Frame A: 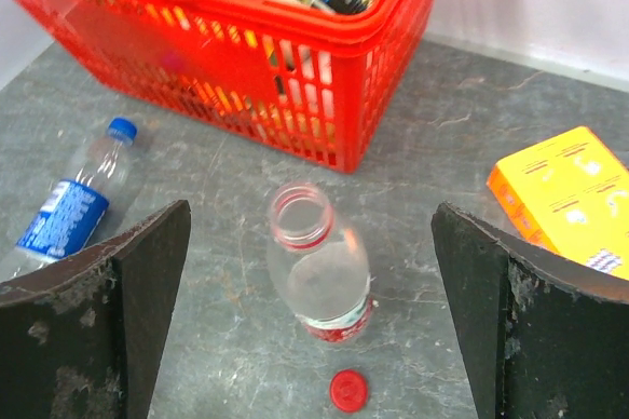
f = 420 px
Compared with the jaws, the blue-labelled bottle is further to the left in the image.
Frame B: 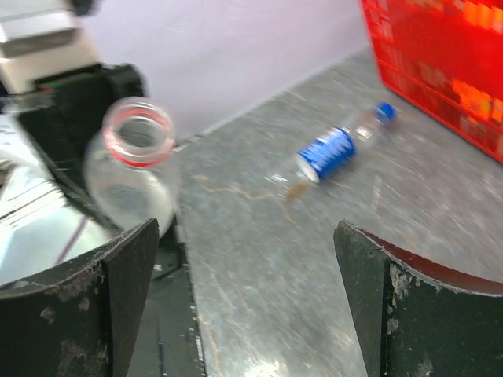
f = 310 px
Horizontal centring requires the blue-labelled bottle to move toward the left.
